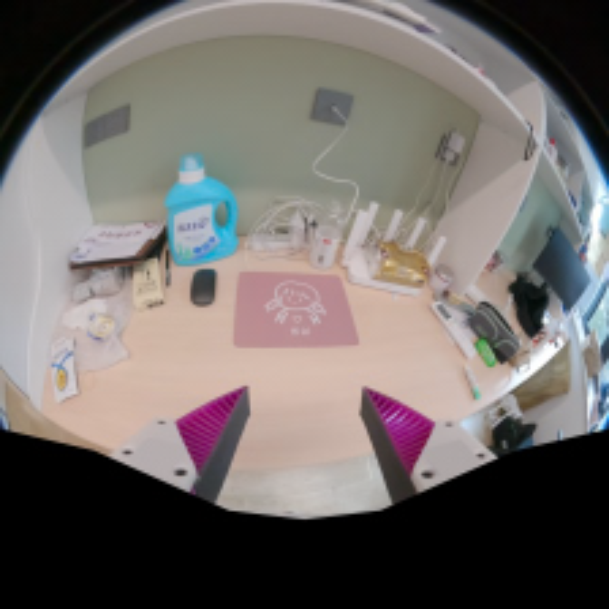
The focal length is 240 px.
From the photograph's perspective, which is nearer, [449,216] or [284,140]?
[284,140]

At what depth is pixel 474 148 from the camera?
1.498 feet

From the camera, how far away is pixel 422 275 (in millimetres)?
574

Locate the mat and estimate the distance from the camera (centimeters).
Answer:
[294,308], 52.8 centimeters

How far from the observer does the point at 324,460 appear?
329 mm

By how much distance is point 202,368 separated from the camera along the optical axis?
15.62 inches

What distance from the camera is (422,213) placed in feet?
2.198

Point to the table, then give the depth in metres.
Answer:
(164,381), 0.361 metres

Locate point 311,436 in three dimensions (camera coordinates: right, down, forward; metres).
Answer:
(0.011, 0.222, 0.355)

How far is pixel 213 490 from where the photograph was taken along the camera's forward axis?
0.227ft

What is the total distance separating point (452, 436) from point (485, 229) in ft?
2.212

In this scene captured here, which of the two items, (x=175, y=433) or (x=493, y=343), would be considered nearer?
(x=175, y=433)

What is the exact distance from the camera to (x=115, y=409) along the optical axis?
0.294 m

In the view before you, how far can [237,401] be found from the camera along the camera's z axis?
13.0 cm

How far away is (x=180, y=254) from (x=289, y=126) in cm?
40.4

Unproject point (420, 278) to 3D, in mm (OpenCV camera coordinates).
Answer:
(304, -67, 576)

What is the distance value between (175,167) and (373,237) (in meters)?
0.610

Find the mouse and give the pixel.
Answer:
(202,286)

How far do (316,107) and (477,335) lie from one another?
753 mm

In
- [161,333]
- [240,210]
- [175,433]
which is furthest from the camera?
[240,210]
